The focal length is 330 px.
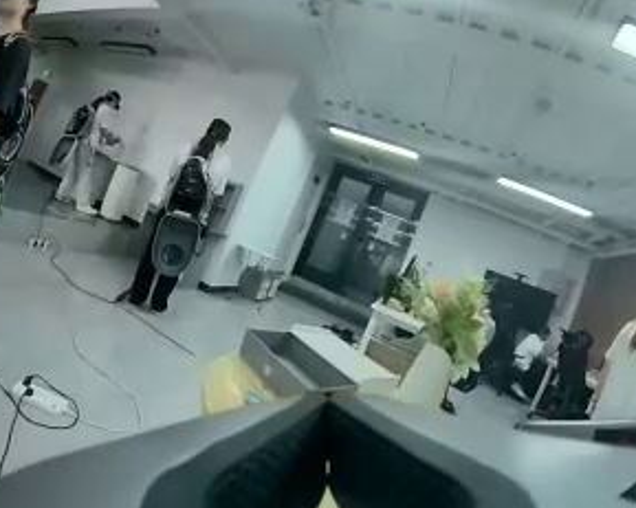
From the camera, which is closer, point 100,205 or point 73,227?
point 73,227

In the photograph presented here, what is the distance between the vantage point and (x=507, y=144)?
3.32 metres

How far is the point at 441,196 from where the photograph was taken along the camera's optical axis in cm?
492.4

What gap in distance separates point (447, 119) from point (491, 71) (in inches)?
41.61

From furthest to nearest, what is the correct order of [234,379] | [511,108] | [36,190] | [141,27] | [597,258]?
1. [597,258]
2. [141,27]
3. [36,190]
4. [511,108]
5. [234,379]

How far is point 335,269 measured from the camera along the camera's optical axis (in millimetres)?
5156

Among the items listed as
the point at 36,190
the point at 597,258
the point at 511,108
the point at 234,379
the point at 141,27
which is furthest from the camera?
the point at 597,258

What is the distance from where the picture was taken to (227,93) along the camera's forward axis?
3.84 metres

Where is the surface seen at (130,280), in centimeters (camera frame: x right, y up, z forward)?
(-176.5, -26.8, 291.2)

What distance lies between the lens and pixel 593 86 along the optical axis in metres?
1.92

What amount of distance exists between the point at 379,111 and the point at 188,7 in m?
2.48

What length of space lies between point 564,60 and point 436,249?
10.793 ft

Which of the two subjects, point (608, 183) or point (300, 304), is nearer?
point (608, 183)

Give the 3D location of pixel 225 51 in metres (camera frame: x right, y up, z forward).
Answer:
(-1.153, 2.493, 3.600)

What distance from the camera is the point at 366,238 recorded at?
5.10m

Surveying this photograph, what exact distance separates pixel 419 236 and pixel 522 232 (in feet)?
5.33

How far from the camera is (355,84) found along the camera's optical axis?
3.47m

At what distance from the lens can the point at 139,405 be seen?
1.36 m

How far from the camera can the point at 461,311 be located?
49.3 centimetres

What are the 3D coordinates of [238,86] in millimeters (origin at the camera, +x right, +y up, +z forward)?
(-1005, 2098, 3815)

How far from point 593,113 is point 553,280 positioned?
304.4cm

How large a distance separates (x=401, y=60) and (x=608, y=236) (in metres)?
4.23

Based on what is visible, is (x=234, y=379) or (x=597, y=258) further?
(x=597, y=258)
